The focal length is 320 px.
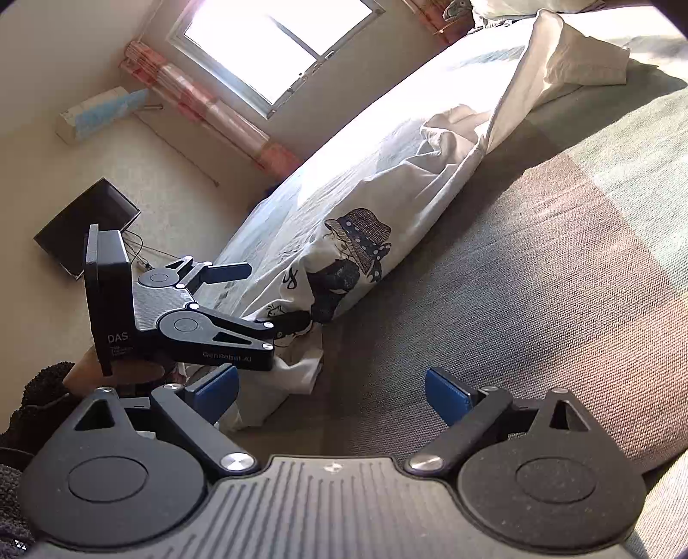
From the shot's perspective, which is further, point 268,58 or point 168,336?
point 268,58

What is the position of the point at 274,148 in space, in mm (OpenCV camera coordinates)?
(-514, -1289, 2576)

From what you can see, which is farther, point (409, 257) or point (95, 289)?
point (409, 257)

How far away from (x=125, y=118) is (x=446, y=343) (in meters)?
3.295

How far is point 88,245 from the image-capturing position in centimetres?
16.8

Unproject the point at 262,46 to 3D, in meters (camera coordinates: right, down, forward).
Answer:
(-0.625, -2.184, 2.142)

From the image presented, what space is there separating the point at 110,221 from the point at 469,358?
2292 millimetres

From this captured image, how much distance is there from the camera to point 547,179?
0.642 feet

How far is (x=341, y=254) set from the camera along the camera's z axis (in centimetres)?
27.3

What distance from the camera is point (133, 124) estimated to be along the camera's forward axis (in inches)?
88.02

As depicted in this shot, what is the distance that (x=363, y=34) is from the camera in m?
1.847

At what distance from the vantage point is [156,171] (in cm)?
228.8

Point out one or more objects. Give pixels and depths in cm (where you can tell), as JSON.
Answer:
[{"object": "shirt", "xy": [387, 201], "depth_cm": 29.9}, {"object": "dark sleeve", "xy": [43, 387]}]

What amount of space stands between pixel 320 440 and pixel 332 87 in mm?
2673

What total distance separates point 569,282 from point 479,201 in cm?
13.1

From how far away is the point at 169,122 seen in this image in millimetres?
2433

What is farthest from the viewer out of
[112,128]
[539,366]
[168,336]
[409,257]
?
[112,128]

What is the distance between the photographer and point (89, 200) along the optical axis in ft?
5.425
